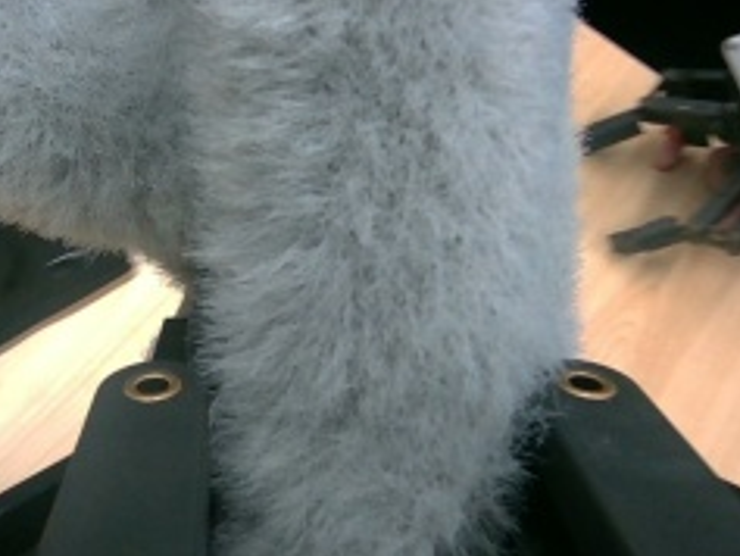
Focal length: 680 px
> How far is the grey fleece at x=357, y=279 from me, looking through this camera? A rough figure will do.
The depth is 7cm.
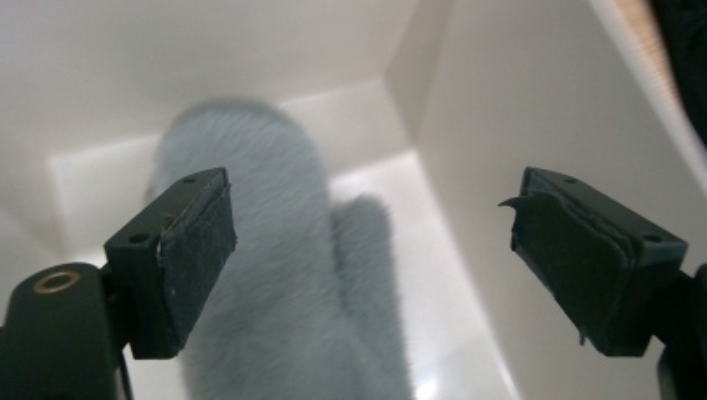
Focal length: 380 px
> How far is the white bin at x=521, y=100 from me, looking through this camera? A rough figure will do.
The depth is 17cm.
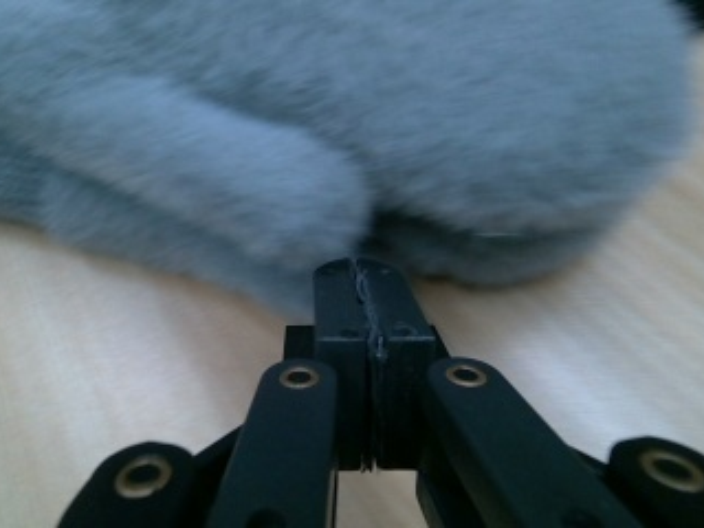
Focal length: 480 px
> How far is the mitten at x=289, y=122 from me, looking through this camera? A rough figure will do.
The depth is 11cm.
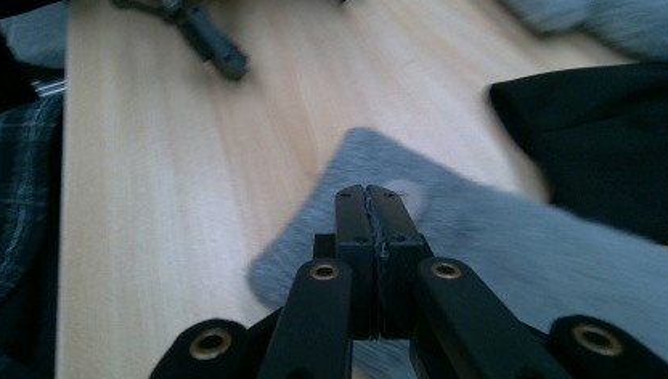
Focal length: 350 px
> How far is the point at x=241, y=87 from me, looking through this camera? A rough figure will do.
The depth is 20cm.
